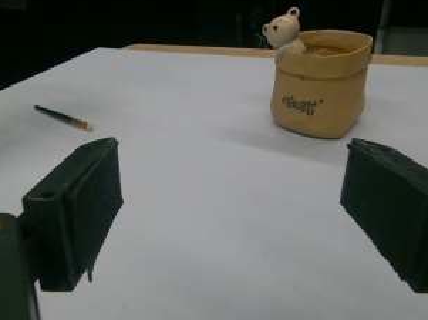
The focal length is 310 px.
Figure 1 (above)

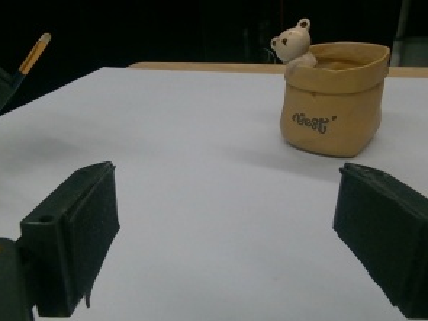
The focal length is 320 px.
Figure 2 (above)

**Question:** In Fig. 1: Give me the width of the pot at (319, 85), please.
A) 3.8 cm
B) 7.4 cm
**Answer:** B

